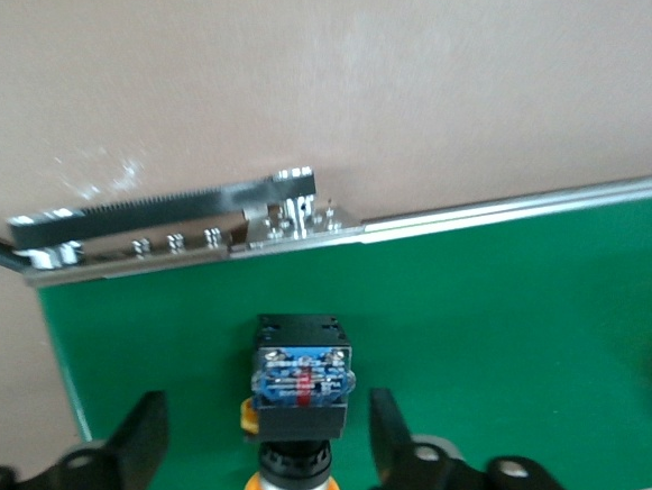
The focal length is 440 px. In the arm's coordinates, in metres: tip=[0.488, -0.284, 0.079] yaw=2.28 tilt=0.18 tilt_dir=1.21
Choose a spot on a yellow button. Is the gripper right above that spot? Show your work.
Yellow button: at (250, 418)
Going straight down, the gripper lands at: (269, 406)
Offset right in the image ≈ -0.007 m
Offset up in the image ≈ -0.006 m
Image right, in the arm's axes = (cos(yaw), sin(yaw)) = (cos(2.28), sin(2.28)) = (-0.651, 0.759)
Image up, in the arm's axes = (-sin(yaw), cos(yaw)) = (-0.759, -0.651)
Move = offset right * image right + offset up * image up = -0.007 * (-0.651, 0.759) + (-0.006) * (-0.759, -0.651) = (0.009, -0.001) m
Target = tip + move = (0.488, -0.284) + (0.009, -0.001) = (0.497, -0.285) m
Length of the move = sqrt(0.009^2 + (-0.001)^2) = 0.009 m
Lined up (within 0.02 m)? 0.009 < 0.02, so yes
